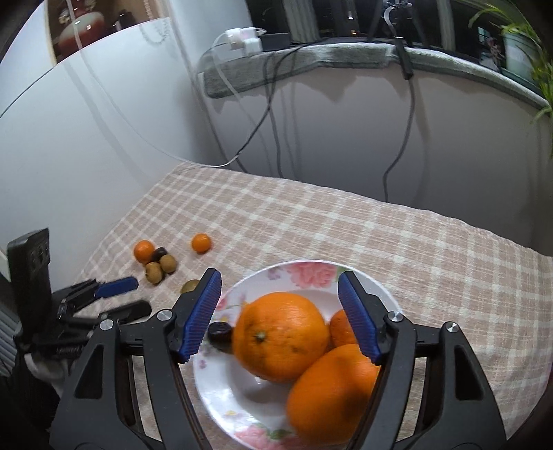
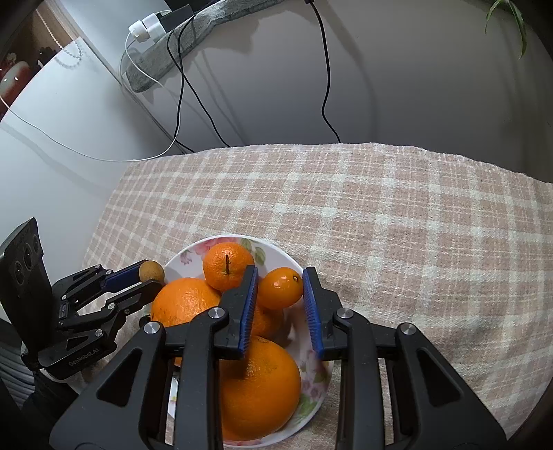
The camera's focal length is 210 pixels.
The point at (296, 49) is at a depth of 243 mm.
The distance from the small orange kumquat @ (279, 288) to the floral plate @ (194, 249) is 102 mm.
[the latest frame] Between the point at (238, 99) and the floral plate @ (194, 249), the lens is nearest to the floral plate @ (194, 249).
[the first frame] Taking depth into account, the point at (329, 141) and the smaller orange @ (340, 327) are 366 mm apart.
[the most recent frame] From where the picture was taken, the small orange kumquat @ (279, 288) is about 116 mm away.
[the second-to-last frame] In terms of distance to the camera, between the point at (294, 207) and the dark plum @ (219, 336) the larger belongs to the point at (294, 207).
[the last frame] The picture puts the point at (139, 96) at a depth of 399 mm.
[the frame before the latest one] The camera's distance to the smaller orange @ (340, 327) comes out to 137 mm.
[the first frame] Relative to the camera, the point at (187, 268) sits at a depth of 262 mm.
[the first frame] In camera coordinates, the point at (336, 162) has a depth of 436 mm.
